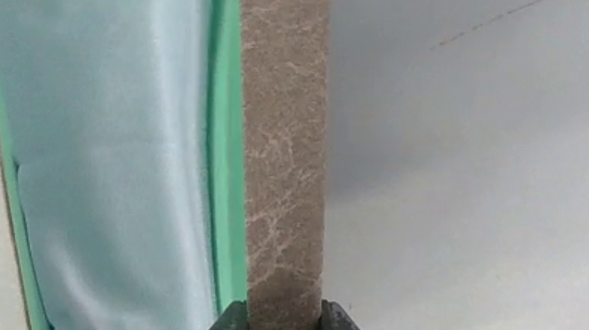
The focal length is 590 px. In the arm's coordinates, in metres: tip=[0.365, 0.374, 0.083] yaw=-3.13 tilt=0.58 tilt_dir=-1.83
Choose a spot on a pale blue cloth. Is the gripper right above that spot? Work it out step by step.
Pale blue cloth: at (97, 38)
Going straight down, the gripper lands at: (284, 308)
Offset right in the picture ≈ -0.047 m
Offset up in the picture ≈ 0.066 m
Picture right, in the arm's axes = (cos(yaw), sin(yaw)) = (cos(-3.13), sin(-3.13)) = (-1.000, -0.012)
Picture up, in the arm's axes = (-sin(yaw), cos(yaw)) = (0.012, -1.000)
Move = offset right × picture right + offset up × picture up = -0.047 × (-1.000, -0.012) + 0.066 × (0.012, -1.000) = (0.048, -0.065) m
Goal = tip + move = (0.365, 0.374) + (0.048, -0.065) = (0.413, 0.309) m
Length of the move = √(0.048² + (-0.065)²) = 0.081 m
Lined up (within 0.02 m)? 0.081 ≥ 0.02, so no
